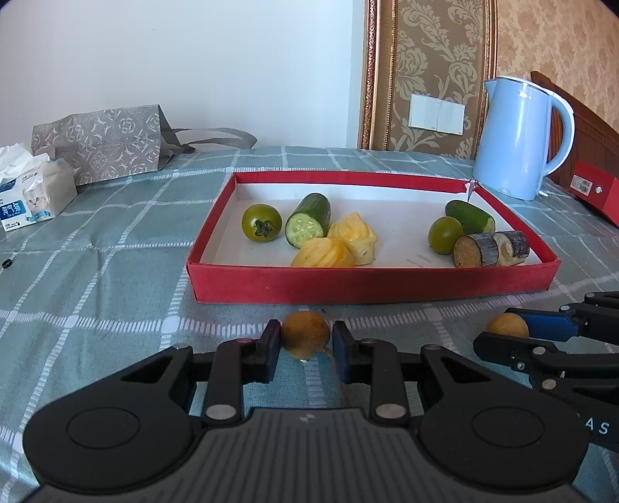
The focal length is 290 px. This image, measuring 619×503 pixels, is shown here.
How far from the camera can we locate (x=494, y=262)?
212 millimetres

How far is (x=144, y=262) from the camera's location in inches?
8.89

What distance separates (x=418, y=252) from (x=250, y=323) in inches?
6.39

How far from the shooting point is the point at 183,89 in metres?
0.607

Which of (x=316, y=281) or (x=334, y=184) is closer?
(x=316, y=281)

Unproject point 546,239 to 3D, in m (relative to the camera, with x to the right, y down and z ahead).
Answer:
(0.331, -0.025, 0.297)

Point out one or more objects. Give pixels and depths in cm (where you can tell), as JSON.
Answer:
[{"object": "red tray", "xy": [371, 280], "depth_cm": 17.7}, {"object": "small brown-yellow fruit", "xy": [305, 340], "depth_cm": 13.9}, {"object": "grey patterned bag", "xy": [105, 140], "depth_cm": 37.7}, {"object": "checked worktop", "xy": [117, 271], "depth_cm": 21.3}, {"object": "tissue pack", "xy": [33, 193]}, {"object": "pale blue kettle", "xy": [521, 137], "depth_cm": 39.1}]

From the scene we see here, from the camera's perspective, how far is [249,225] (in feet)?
0.775

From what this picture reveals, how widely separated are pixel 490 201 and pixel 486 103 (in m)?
0.564

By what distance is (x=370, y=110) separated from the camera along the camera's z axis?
611mm

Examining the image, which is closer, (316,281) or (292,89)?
(316,281)

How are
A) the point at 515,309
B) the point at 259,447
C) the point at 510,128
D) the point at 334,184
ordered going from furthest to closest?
the point at 510,128, the point at 334,184, the point at 515,309, the point at 259,447

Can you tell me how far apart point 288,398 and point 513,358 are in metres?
0.124

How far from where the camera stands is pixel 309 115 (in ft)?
2.285

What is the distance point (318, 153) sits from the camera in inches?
21.25

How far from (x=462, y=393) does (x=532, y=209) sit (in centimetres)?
50.2

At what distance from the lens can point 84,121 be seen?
350 millimetres

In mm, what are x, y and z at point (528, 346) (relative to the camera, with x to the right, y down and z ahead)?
(115, 46, 112)
